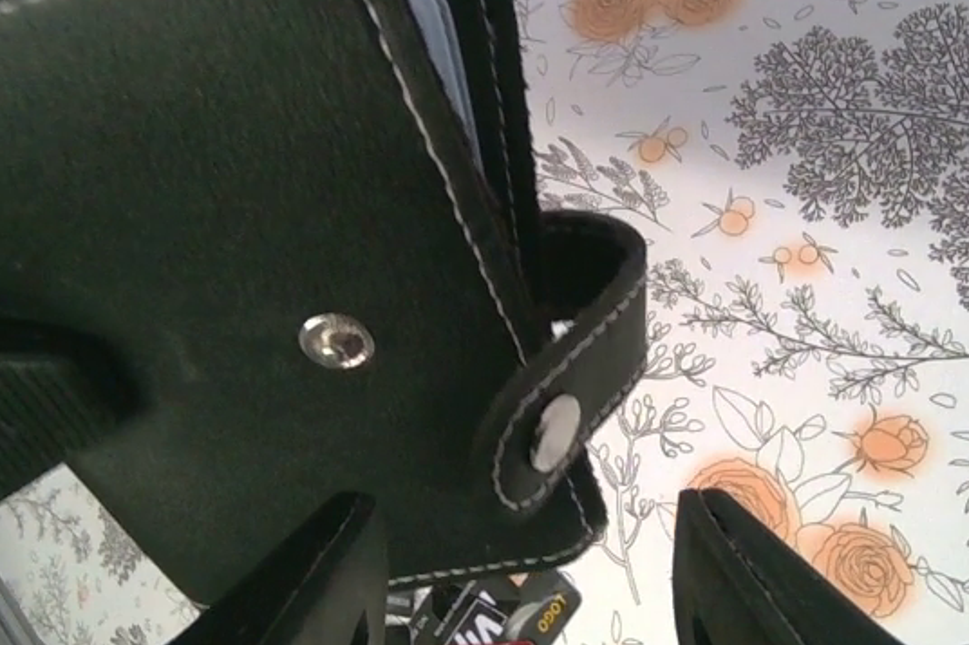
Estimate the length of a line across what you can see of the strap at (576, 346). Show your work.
True size ~ 4.2 cm
Opposite edges: (526, 516), (615, 218)
Size in the image = sqrt((615 - 526)**2 + (516 - 218)**2) = 311 px
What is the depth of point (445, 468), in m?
0.10
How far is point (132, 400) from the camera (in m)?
0.10
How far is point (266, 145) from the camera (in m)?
0.08
